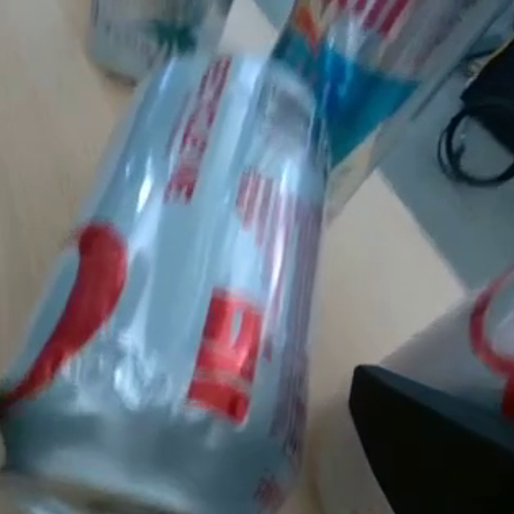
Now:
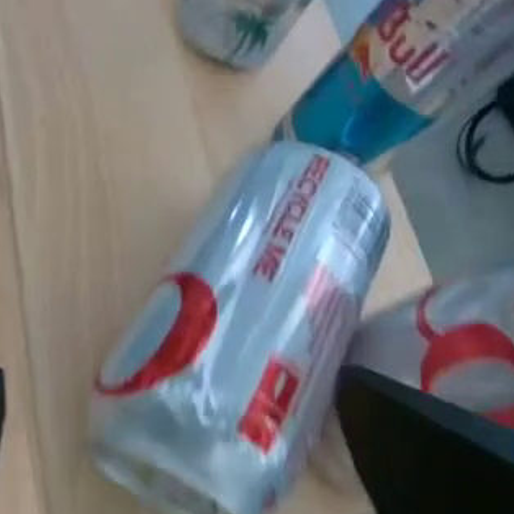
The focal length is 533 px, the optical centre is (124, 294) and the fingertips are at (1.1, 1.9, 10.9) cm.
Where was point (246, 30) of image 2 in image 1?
[169, 39]
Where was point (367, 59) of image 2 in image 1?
[312, 25]
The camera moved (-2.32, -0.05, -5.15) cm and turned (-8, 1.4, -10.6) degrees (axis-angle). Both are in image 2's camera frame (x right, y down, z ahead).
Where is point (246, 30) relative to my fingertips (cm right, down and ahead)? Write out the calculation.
In image 1: (169, 39)
Lens distortion: small
Without the rotation = (169, 39) rotated by (8, -1.4, 10.6) degrees = (216, -45)
Shift in y = -45 − 30 = -75 px
Pixels from centre = -45 − 294 = -339 px
Depth = (focal length × move down − pixels from centre × move ahead) / shift = (533 × (-0.05) − (-339) × (-5.15)) / (-75) = (-26.65 − 1745.85) / (-75) = -1772.5 / (-75) = 23.6 cm
Right of the camera ≈ 5.5 cm
Down from the camera ≈ -11.8 cm
Offset = (right, down, depth) − fingertips = (5.5, -11.8, 23.6) − (1.1, 1.9, 10.9) = (4.4, -13.7, 12.7) cm
Between the fingers? no
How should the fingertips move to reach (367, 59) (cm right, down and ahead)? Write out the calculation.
In image 1: (312, 25)
Lens distortion: small
Without the rotation = (312, 25) rotated by (8, -1.4, 10.6) degrees = (369, -30)
Shift in y = -30 − 59 = -89 px
Pixels from centre = -30 − 294 = -324 px
Depth = (focal length × move down − pixels from centre × move ahead) / shift = (533 × (-0.05) − (-324) × (-5.15)) / (-89) = (-26.65 − 1668.6) / (-89) = -1695.25 / (-89) = 19.0 cm
Right of the camera = (x − centre x) × depth / focal length = (367 − 124) × 19.0 / 533 = 8.7 cm
Down from the camera = (y − centre y) × depth / focal length = (59 − 294) × 19.0 / 533 = -8.4 cm
Offset = (right, down, depth) − fingertips = (8.7, -8.4, 19.0) − (1.1, 1.9, 10.9) = (7.6, -10.3, 8.1) cm
Between the fingers? no
